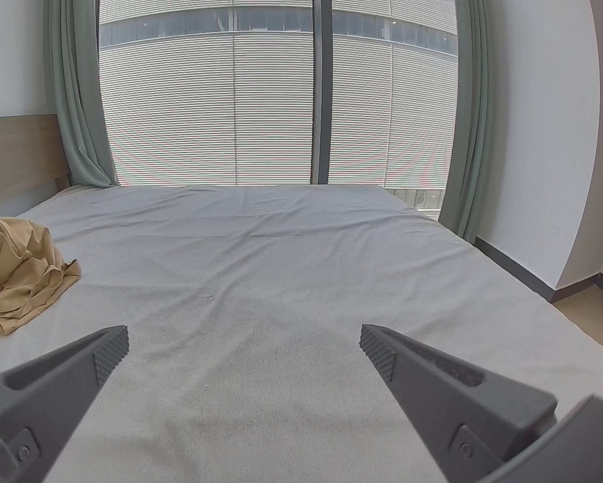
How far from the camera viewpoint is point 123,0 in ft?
2.710

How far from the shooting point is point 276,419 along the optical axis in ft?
1.031

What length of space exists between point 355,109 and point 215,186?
3.094ft

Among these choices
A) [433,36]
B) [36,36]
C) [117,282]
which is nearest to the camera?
[117,282]

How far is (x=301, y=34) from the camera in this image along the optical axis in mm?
1219

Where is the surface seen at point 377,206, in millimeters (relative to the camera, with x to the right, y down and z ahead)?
(354, -151, 1163)

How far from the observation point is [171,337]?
1.339ft

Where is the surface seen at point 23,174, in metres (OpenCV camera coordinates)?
(-1.383, -0.285, 0.745)

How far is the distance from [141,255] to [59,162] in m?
1.154

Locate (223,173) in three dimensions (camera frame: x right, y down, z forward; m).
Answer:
(-0.474, -0.414, 1.455)

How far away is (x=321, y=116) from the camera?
1338 mm

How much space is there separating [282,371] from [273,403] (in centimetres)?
5.7

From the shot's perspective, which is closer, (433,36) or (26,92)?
(26,92)

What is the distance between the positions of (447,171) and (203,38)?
1824 millimetres

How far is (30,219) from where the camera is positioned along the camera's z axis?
67.2cm

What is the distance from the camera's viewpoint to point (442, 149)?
1.579 metres

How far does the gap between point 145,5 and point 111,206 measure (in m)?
1.257

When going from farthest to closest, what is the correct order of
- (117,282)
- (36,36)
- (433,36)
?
(433,36) > (36,36) > (117,282)

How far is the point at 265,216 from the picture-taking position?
0.967m

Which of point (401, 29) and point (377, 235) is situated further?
point (401, 29)

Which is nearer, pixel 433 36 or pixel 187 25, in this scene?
pixel 187 25

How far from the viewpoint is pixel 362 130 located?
1439 mm

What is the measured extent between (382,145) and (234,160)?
3.039ft
